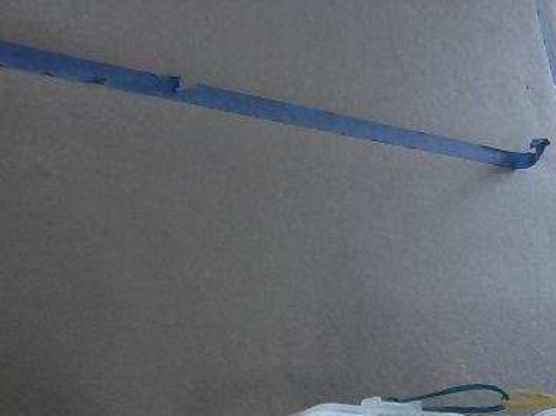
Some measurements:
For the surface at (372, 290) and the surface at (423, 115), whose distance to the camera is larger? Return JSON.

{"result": "surface at (423, 115)"}

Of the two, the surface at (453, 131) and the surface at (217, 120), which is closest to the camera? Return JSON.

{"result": "surface at (217, 120)"}

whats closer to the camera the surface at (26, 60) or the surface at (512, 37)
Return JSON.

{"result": "surface at (26, 60)"}

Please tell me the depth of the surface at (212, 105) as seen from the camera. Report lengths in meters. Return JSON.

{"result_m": 0.295}

